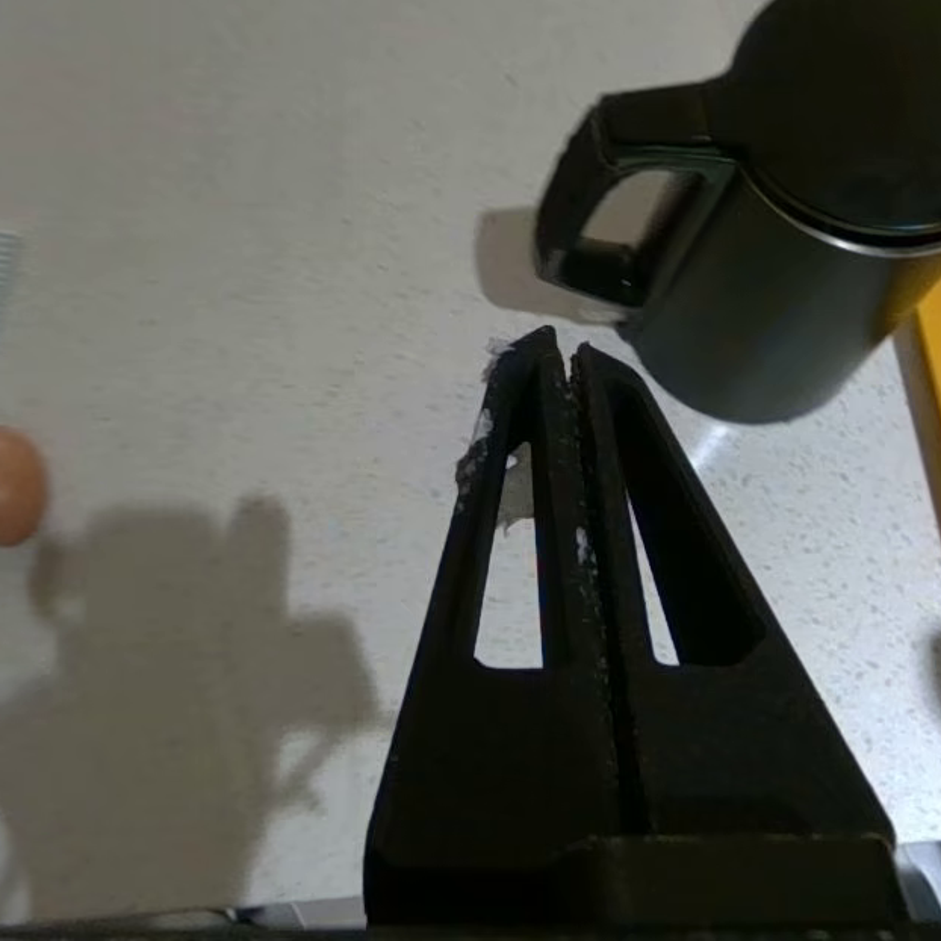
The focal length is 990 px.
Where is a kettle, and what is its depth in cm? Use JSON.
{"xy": [837, 183], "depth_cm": 35.8}
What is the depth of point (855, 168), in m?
0.36
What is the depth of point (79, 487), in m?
0.52
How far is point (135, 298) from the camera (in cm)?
55.3
